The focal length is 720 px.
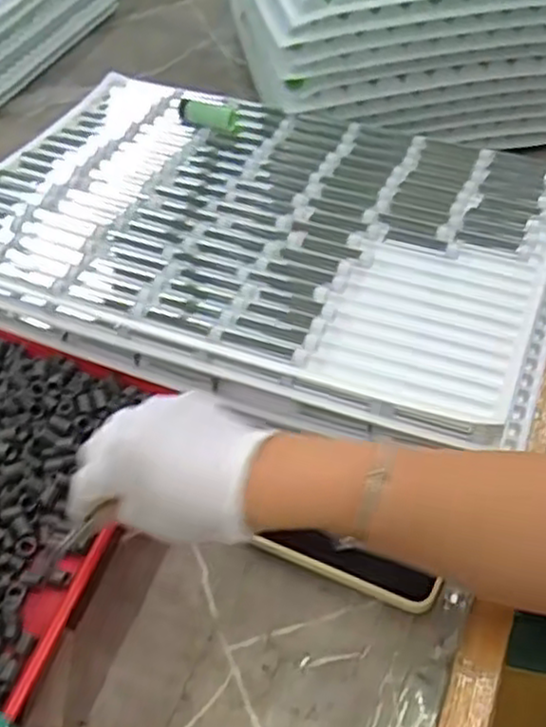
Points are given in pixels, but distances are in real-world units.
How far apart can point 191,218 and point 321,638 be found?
1.157 ft

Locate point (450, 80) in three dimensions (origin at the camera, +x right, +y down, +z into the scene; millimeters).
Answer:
(181, -287, 719)

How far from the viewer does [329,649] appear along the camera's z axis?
1.512 feet

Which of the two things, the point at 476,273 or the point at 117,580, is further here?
the point at 476,273

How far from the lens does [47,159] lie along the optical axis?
67.9cm

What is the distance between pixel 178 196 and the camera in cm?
63.9

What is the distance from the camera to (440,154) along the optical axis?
0.66 metres

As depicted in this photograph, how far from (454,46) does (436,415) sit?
415 mm

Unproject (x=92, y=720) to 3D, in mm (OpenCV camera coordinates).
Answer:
(-110, 220, 450)

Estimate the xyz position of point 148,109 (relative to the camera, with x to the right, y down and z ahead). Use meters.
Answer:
(-0.122, -0.254, 0.740)

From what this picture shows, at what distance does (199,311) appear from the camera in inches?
21.18

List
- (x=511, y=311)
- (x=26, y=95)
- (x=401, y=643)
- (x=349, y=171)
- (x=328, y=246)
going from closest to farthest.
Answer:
(x=401, y=643), (x=511, y=311), (x=328, y=246), (x=349, y=171), (x=26, y=95)

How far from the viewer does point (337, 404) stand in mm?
493

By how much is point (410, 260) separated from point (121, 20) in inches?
29.95

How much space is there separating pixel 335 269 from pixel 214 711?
12.93 inches

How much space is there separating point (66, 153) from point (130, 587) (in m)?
0.40

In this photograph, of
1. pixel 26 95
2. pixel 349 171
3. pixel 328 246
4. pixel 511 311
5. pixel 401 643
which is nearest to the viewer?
pixel 401 643

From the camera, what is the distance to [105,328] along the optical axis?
1.804 feet

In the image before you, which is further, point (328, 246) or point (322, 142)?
point (322, 142)

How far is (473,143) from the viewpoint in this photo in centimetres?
78.5

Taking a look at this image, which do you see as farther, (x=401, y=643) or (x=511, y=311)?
(x=511, y=311)

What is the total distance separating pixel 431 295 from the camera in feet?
1.80

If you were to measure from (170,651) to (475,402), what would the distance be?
0.844 feet
